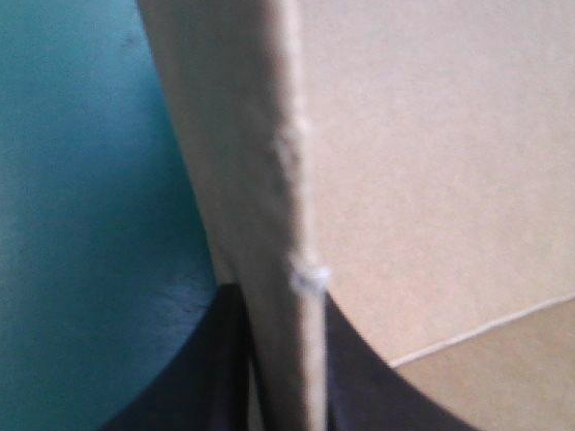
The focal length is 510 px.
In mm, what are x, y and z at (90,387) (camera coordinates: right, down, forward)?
(-89, 78, 235)

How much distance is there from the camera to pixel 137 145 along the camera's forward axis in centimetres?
22.4

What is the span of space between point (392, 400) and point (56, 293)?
193mm

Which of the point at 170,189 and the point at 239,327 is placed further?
the point at 170,189

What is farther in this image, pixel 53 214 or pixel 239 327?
pixel 53 214

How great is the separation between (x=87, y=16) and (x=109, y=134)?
0.167 ft

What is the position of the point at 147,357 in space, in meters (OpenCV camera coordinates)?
(-0.065, 0.065, 0.239)

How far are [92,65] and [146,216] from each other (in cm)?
7.0

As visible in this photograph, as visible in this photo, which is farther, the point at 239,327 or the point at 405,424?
the point at 239,327

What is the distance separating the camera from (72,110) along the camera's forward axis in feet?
0.708

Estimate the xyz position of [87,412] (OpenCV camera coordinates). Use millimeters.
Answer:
(-91, 90, 236)

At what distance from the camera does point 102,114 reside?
219 mm

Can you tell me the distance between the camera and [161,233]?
232mm

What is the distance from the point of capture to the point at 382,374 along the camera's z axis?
80 millimetres

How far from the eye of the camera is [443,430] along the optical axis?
0.213ft

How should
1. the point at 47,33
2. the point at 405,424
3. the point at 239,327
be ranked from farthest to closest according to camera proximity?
the point at 47,33 → the point at 239,327 → the point at 405,424

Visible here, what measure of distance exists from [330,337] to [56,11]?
19.0 cm

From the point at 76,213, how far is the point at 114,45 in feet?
0.246

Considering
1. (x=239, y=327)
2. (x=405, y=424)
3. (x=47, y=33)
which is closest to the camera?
(x=405, y=424)

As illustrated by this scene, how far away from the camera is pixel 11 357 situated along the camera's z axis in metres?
0.225

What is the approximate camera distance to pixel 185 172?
23.2 centimetres

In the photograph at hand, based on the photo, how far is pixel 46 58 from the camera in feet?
0.691

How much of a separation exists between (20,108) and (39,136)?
14mm
